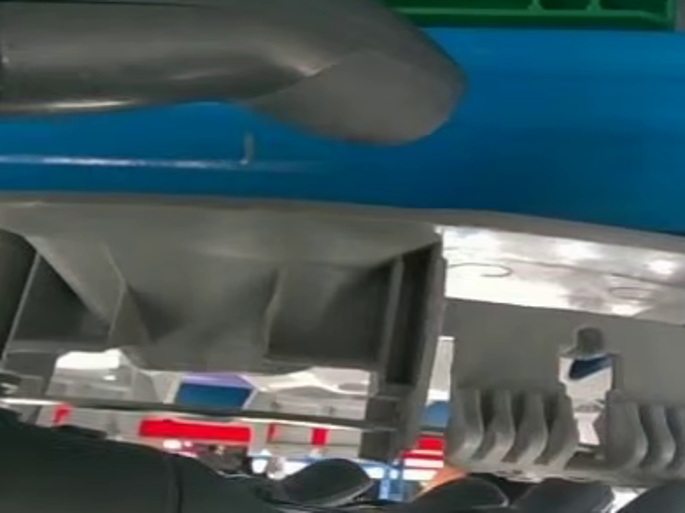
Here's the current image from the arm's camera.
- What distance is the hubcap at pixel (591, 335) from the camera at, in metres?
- 0.194 metres
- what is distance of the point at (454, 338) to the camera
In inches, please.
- 7.6 inches
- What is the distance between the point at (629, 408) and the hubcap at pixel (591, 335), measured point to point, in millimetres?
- 21 millimetres
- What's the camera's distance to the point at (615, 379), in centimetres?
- 18.8 centimetres
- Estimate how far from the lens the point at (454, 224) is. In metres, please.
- 0.180 metres
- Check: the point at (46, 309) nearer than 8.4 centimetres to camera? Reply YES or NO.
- NO
